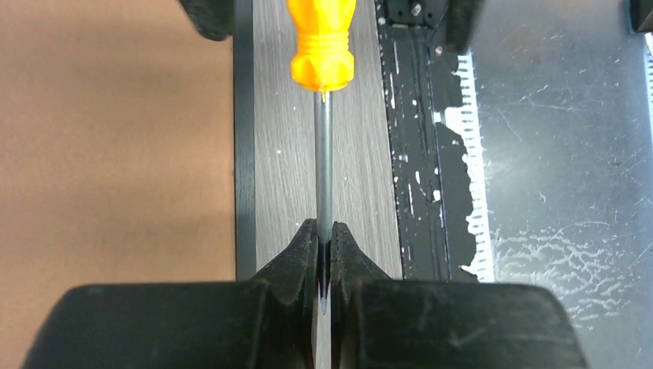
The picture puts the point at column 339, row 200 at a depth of 371 millimeters.
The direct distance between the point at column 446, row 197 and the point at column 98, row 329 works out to 414 millimeters.
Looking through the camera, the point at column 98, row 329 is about 31 millimeters away.
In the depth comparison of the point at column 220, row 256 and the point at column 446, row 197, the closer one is the point at column 220, row 256.
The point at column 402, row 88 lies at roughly 400 millimeters from the camera.
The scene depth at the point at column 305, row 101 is 364 millimeters.
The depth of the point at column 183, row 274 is 302 millimeters.
